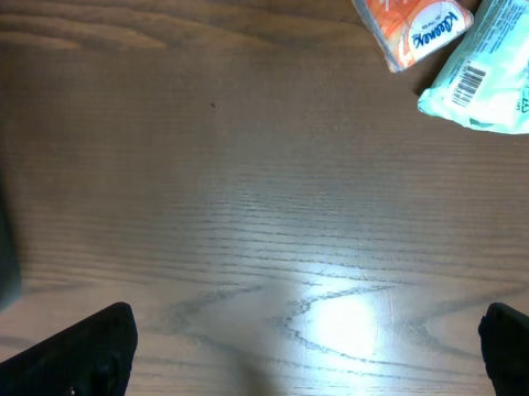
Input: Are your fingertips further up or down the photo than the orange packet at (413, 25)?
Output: Down.
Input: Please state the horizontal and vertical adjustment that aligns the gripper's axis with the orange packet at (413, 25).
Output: Right: 0.064 m, then up: 0.072 m.
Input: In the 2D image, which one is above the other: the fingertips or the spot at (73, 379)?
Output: The fingertips.
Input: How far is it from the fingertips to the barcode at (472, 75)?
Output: About 0.192 m.
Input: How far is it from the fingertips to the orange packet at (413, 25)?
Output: About 0.187 m.
